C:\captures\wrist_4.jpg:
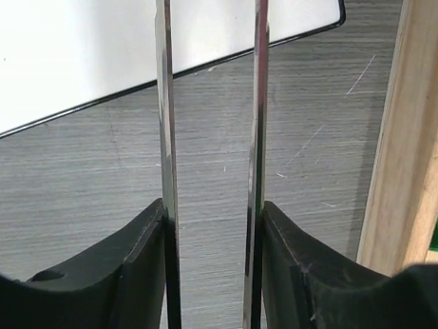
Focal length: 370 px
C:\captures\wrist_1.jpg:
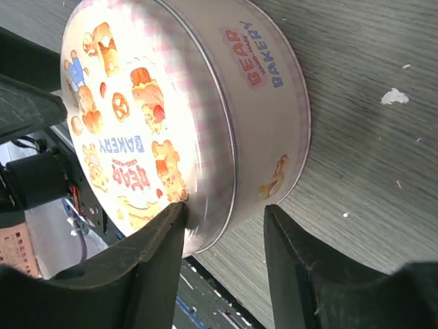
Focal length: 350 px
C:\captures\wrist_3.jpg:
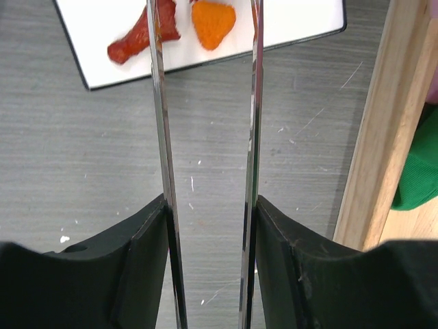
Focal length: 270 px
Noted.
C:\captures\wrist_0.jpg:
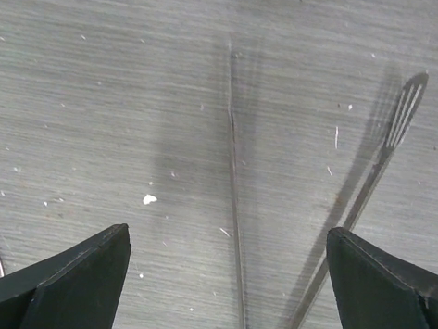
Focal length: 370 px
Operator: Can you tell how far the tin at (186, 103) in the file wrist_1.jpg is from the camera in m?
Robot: 0.128 metres
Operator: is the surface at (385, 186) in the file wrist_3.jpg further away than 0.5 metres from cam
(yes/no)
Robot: no
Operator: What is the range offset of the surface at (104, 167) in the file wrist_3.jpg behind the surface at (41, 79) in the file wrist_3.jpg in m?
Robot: 0.036 metres
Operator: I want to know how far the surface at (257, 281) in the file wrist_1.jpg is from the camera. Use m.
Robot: 0.242 metres
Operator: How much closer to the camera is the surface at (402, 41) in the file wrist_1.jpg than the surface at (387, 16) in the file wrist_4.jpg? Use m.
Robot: 0.091 metres
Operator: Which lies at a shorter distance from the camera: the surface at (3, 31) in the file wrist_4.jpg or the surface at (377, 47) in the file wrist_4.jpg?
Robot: the surface at (3, 31) in the file wrist_4.jpg
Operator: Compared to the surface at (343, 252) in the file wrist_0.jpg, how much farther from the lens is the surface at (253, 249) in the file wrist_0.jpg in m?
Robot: 0.163 metres
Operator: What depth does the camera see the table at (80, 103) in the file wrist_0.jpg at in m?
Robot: 0.285 metres
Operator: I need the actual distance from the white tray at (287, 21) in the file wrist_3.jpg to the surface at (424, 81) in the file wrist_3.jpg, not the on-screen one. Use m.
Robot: 0.116 metres
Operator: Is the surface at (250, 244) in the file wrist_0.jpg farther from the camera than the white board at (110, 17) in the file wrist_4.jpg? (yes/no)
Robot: yes
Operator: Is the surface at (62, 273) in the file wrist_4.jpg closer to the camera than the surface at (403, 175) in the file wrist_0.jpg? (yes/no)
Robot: yes
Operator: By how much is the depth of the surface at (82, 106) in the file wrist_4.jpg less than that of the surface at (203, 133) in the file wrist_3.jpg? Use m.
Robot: 0.068 metres
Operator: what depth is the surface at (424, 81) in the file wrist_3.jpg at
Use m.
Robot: 0.206 metres
